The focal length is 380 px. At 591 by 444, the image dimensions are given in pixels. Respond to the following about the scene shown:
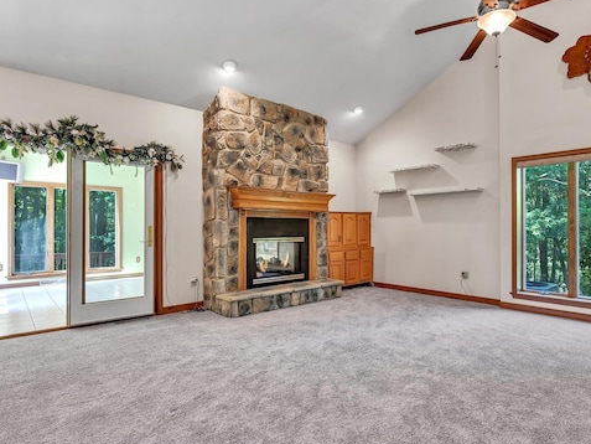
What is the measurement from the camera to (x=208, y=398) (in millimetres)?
2578

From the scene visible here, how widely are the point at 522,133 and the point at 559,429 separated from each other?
3978 millimetres

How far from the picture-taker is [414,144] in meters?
6.37

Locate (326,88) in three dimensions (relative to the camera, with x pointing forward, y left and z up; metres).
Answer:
(5.62, -0.49, 2.00)

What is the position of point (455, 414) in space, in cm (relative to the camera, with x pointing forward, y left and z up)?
(218, -97, -116)

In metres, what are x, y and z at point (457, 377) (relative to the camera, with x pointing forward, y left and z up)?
(2.70, -1.22, -1.16)

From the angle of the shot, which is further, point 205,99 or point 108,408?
point 205,99

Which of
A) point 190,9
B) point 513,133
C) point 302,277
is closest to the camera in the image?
point 190,9

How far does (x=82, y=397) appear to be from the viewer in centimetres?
271

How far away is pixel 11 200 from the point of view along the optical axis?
8.12 m

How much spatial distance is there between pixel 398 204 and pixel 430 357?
153 inches

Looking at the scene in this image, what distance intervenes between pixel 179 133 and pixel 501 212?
181 inches

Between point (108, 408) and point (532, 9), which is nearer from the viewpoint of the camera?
point (108, 408)

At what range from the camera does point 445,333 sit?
386 cm

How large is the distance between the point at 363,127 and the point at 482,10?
161 inches

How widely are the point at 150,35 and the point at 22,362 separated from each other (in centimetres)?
330

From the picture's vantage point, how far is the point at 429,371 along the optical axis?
285cm

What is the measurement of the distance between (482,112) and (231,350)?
4776 millimetres

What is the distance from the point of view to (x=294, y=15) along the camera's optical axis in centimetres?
421

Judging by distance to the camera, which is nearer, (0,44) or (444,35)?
(0,44)

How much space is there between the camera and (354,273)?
6.78 meters

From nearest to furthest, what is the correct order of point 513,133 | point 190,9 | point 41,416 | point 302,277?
point 41,416
point 190,9
point 513,133
point 302,277

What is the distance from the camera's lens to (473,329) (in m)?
3.96
